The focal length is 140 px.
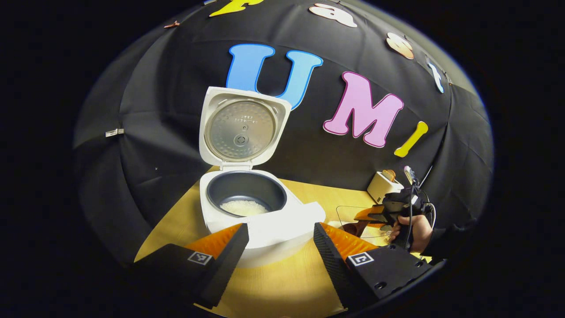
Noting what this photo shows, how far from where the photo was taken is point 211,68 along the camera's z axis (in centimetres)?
35.5

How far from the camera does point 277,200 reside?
1.282ft

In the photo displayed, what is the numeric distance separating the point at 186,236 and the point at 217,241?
302mm

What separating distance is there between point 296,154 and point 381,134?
0.423 m

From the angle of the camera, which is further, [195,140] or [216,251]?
[195,140]

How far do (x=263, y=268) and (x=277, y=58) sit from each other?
2.314 ft

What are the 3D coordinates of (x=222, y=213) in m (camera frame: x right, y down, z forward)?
(-0.121, 0.116, 0.253)

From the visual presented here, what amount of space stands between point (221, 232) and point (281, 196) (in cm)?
26.7

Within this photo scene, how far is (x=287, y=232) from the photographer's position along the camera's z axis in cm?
20.2

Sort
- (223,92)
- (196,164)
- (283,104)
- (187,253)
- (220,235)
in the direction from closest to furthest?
(187,253) → (220,235) → (223,92) → (283,104) → (196,164)

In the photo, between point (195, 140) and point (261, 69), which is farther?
point (195, 140)

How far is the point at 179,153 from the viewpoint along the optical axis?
1.785 ft

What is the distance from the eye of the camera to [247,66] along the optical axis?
1.211ft

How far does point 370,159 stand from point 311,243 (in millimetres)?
545

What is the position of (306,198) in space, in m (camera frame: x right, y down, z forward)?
(0.110, 0.181, 0.605)

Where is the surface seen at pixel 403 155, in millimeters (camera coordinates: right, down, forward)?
(717, -53, 607)

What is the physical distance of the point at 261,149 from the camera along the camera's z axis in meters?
0.441

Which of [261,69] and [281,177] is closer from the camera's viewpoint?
[261,69]

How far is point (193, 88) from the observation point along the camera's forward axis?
394mm

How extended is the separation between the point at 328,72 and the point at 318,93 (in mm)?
105

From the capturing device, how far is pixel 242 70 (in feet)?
1.238

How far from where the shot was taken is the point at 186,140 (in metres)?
0.523

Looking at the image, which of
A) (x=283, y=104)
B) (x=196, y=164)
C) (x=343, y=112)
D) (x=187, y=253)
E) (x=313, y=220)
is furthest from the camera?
(x=196, y=164)
